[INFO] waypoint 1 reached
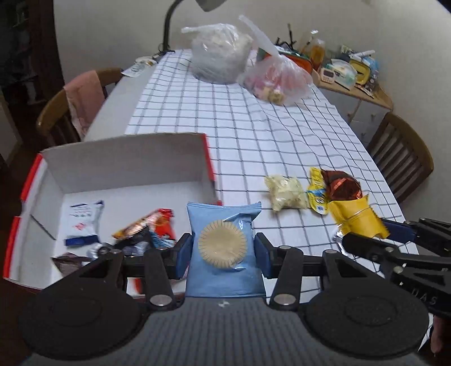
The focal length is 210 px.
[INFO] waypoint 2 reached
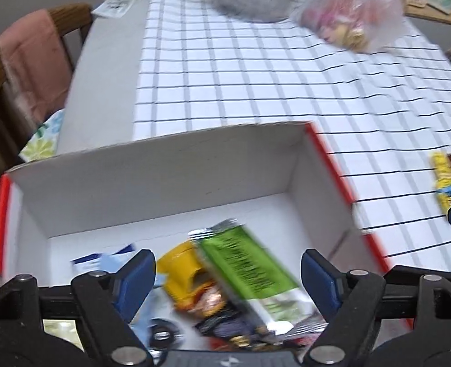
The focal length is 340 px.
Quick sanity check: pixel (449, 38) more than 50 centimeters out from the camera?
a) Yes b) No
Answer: a
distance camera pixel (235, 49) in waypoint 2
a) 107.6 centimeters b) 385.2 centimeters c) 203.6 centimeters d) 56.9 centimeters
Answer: d
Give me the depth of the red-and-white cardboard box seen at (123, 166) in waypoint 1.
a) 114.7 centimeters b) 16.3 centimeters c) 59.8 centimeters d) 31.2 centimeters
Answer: d
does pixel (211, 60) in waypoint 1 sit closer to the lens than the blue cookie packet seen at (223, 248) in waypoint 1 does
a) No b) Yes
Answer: a
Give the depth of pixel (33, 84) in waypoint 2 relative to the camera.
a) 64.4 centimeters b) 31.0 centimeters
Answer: a
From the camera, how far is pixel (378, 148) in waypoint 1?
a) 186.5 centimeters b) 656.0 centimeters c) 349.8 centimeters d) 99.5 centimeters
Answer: d
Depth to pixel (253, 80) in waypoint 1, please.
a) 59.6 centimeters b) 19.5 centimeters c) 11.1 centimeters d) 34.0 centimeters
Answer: a
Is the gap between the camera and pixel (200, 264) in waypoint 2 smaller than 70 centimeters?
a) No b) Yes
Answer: b
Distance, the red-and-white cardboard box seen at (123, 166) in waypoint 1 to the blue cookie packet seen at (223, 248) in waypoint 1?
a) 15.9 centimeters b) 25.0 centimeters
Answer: b
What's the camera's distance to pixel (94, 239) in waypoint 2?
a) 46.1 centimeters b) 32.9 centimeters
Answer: b
